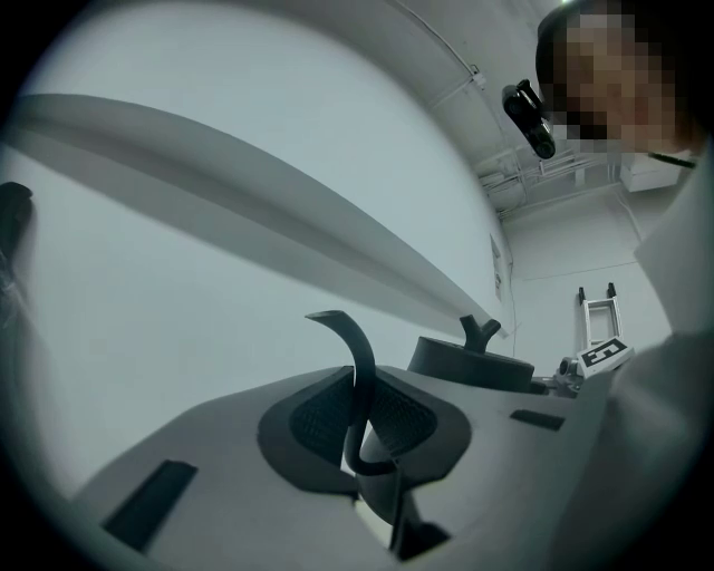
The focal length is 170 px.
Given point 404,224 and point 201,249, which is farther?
point 404,224

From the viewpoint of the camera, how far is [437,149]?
772 millimetres

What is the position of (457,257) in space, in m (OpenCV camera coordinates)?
(0.419, -0.118, 0.636)

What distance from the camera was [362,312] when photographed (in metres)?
0.519

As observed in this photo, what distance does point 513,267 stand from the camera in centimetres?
167.7

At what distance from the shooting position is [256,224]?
1.208 feet

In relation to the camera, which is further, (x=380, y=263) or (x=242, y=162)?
(x=380, y=263)

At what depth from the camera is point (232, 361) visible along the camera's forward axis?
305 mm

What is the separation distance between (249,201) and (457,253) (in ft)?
2.478

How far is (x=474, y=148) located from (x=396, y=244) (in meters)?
1.730

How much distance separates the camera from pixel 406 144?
54.4 cm

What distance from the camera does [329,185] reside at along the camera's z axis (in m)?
0.305

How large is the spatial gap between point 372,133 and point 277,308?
585 mm

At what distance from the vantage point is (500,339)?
54.02 inches

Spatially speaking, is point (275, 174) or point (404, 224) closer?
point (275, 174)

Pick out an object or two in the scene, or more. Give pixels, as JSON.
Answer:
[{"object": "spout", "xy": [358, 341]}]

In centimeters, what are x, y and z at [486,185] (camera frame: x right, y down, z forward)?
(145.2, -111.9, 144.9)

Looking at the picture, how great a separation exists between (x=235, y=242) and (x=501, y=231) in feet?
8.399
